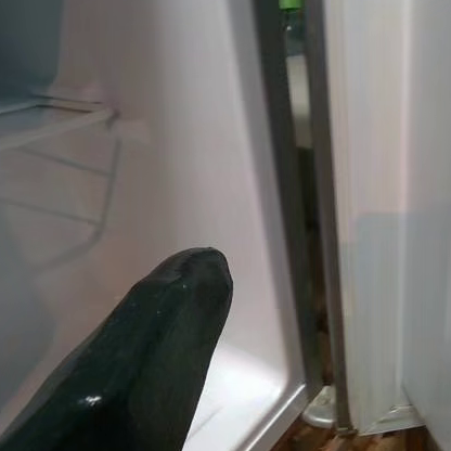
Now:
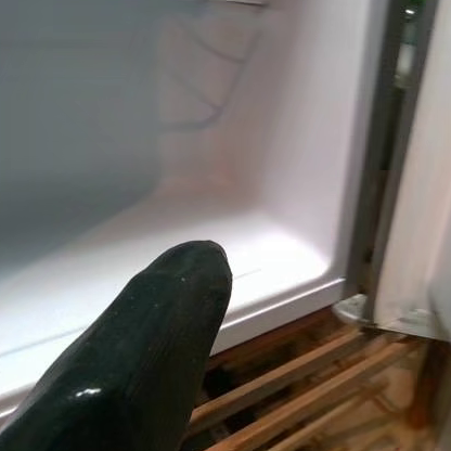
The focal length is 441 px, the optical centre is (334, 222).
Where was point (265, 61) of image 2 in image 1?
[137, 170]
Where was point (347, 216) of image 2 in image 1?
[290, 326]
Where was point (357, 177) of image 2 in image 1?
[289, 288]
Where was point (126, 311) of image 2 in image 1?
on the gripper
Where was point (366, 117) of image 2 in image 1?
[281, 228]
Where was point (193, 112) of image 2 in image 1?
[69, 237]
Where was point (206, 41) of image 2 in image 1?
[55, 158]
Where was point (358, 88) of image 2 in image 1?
[261, 200]
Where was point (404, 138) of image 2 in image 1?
[334, 250]
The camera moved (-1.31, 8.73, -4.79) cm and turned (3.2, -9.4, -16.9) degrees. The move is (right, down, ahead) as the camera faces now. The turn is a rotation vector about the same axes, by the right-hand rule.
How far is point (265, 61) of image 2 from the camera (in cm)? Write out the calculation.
In image 1: (137, 170)
Lens distortion: small
With the camera's turn undone = (137, 170) rotated by (-3.2, 9.4, 16.9) degrees = (237, 155)
Disparity in y = 155 - 61 = 94 px
Pixels from centre = 155 - 222 = -67 px
Depth = (focal length · move down - pixels from centre · move ahead) / disparity = (441 · 8.73 - (-67) · (-4.79)) / 94 = (3849.93 - 320.93) / 94 = 3529 / 94 = 37.5 cm
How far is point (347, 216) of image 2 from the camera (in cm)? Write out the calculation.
In image 1: (290, 326)
Lens distortion: small
With the camera's turn undone = (290, 326) rotated by (-3.2, 9.4, 16.9) degrees = (329, 344)
Disparity in y = 344 - 216 = 128 px
Pixels from centre = 344 - 222 = 122 px
Depth = (focal length · move down - pixels from centre · move ahead) / disparity = (441 · 8.73 - 122 · (-4.79)) / 128 = (3849.93 - (-584.38)) / 128 = 4434.31 / 128 = 34.6 cm
